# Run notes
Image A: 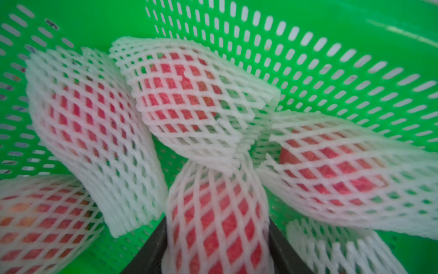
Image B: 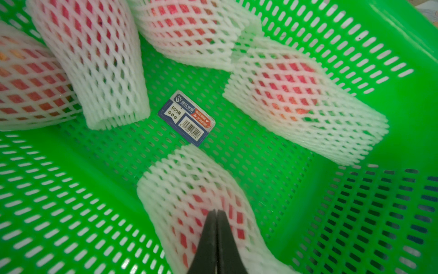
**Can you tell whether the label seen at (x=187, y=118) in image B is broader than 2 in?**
No.

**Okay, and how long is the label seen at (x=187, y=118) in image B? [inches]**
2.1

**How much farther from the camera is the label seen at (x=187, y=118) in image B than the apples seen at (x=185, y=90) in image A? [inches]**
2.9

